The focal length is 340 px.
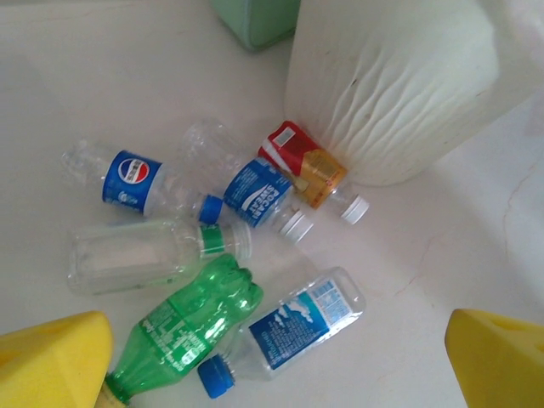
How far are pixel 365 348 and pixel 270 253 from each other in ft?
0.456

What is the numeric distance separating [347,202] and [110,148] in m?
0.249

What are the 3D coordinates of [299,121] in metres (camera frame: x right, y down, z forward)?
(0.032, -0.096, 0.389)

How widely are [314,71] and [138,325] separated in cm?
27.5

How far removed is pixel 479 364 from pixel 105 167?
0.320 m

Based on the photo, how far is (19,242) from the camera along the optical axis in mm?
330

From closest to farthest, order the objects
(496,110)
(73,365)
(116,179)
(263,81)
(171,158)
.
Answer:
1. (73,365)
2. (496,110)
3. (116,179)
4. (171,158)
5. (263,81)

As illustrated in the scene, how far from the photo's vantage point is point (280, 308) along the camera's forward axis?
0.296 metres

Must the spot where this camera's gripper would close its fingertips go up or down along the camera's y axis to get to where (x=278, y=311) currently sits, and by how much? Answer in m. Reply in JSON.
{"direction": "down", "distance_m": 0.060}

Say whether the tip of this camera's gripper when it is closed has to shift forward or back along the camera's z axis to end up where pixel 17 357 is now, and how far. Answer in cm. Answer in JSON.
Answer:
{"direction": "back", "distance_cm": 2.5}

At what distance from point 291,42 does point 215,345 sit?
1.378 ft

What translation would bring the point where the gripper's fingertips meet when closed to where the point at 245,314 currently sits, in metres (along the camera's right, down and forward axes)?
(-0.026, 0.063, 0.204)

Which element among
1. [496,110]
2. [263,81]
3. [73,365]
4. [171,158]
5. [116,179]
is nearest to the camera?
[73,365]

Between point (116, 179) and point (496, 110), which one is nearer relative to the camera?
point (496, 110)

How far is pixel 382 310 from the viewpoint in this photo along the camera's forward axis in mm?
362

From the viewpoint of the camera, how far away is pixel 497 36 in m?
0.190

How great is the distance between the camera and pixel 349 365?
1.100ft

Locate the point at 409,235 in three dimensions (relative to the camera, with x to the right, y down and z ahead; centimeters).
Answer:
(16.5, 3.8, 40.2)

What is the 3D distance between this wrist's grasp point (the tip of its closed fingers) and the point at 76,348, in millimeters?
51

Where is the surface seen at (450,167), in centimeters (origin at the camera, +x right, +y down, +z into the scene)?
(24.2, -4.8, 45.0)

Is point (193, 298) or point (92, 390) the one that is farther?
point (193, 298)

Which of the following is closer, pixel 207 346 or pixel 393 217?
pixel 207 346

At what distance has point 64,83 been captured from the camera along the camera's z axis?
40.8cm

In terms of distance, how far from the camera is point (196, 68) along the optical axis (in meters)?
0.447

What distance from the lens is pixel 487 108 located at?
258mm

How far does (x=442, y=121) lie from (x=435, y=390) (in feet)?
0.881

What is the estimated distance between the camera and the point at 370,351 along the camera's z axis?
34.3 centimetres
